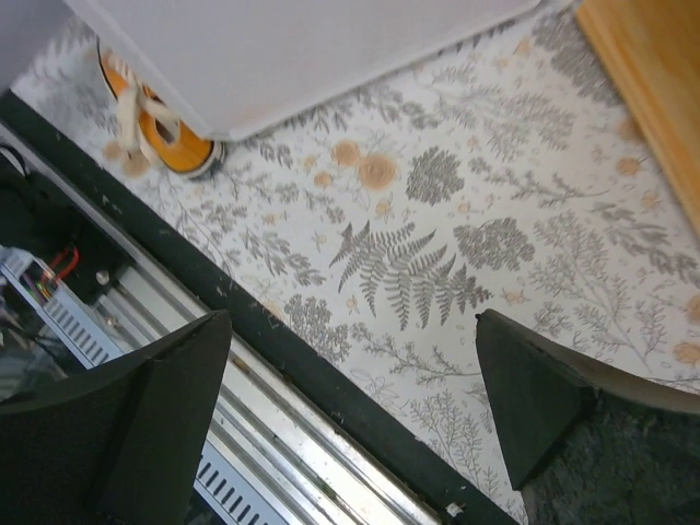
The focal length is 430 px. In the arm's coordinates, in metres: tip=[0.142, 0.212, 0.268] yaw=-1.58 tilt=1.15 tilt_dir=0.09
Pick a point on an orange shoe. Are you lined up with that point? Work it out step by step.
Orange shoe: at (151, 130)
Where the gripper would land if it went straight down: (413, 361)
Gap right in the image ≈ -0.259 m
Gap up in the image ≈ 0.236 m
Image right, in the arm's axes = (cos(yaw), sin(yaw)) = (cos(-1.58), sin(-1.58)) = (-0.009, -1.000)
Image up, in the arm's axes = (-sin(yaw), cos(yaw)) = (1.000, -0.009)
Move = gap right × image right + gap up × image up = -0.259 × (-0.009, -1.000) + 0.236 × (1.000, -0.009) = (0.238, 0.257) m
Goal = tip + move = (0.142, 0.212) + (0.238, 0.257) = (0.380, 0.469) m
Length of the move = √(0.238² + 0.257²) = 0.350 m
Lined up (within 0.02 m)? 0.350 ≥ 0.02, so no
